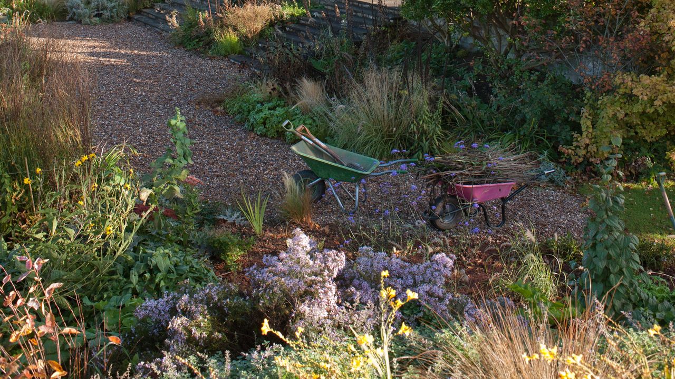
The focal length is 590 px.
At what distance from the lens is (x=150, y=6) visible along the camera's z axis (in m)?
13.7

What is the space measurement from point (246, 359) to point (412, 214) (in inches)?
96.5

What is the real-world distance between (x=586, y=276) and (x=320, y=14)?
317 inches

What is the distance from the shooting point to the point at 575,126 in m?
6.28

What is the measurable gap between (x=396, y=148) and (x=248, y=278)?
108 inches

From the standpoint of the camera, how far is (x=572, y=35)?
6.30m

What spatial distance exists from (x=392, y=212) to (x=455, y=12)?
336 cm

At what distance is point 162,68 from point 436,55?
4338mm

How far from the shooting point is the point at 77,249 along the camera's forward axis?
3.49 metres

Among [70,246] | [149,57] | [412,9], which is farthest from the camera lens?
[149,57]

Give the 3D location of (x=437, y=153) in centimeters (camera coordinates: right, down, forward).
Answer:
(100, -36, 591)

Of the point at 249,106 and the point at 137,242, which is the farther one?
the point at 249,106

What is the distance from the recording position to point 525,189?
5633 millimetres

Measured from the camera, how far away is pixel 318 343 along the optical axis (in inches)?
100.0

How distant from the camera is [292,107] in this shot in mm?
6934

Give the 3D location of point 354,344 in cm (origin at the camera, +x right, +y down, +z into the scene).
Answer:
(8, 73, 280)

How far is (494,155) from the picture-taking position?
15.6 feet

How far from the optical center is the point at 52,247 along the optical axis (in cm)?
328

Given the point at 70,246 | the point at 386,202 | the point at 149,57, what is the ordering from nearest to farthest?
the point at 70,246 < the point at 386,202 < the point at 149,57

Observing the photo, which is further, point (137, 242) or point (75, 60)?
point (75, 60)

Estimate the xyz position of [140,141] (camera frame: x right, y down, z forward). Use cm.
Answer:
(-217, -53, 650)

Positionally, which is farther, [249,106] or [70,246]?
[249,106]

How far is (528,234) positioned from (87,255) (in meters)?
2.95
